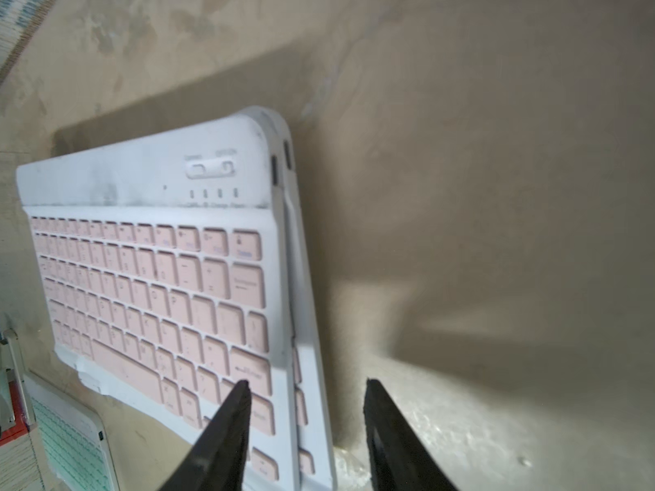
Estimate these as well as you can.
Query: Please tell me the depth of pixel (x=199, y=39) as seen from the camera. Report lengths in centimetres. Tell me briefly.
Result: About 12.4 centimetres from the camera.
Query: between pixel (x=586, y=364) and pixel (x=345, y=451) which is further from camera
Tell me briefly.
Result: Pixel (x=345, y=451), I'd say.
Query: What is the depth value of pixel (x=363, y=303), in centimetres? Tell me briefly.
Result: Maybe 11.2 centimetres.
Query: What's the as-the-crow-flies distance from pixel (x=586, y=364) to pixel (x=415, y=216), in centimetres? Answer in a sentence.
Result: It comes to 6.1 centimetres.
